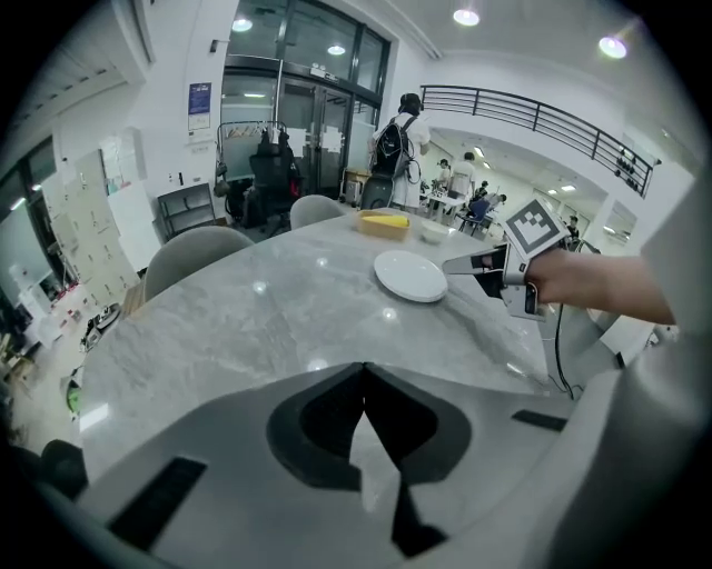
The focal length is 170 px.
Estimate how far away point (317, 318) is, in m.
0.24
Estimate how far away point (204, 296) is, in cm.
23.4
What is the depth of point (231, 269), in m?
0.30
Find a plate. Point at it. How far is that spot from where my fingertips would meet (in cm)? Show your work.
Where the fingertips would meet: pixel (370, 358), depth ≈ 11.0 cm
Plate: pixel (408, 276), depth ≈ 34.3 cm
Ahead = object depth - fingertip depth = 34.3 - 11.0 = 23.3 cm
Right of the fingertips ≈ 9.7 cm
Down from the fingertips ≈ -6.6 cm
Total distance = √(ahead² + right² + down²) = √(23.3² + 9.7² + (-6.6)²) = 26.1 cm
